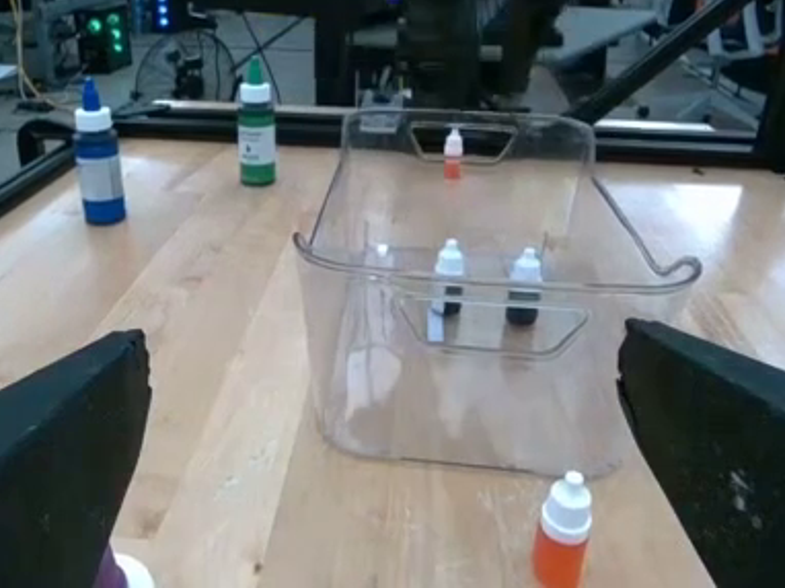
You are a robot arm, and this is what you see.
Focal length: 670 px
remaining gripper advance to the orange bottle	88 millimetres
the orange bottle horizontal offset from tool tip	76 millimetres to the right
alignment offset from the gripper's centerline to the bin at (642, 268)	145 millimetres to the right / 73 millimetres down
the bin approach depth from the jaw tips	196 millimetres
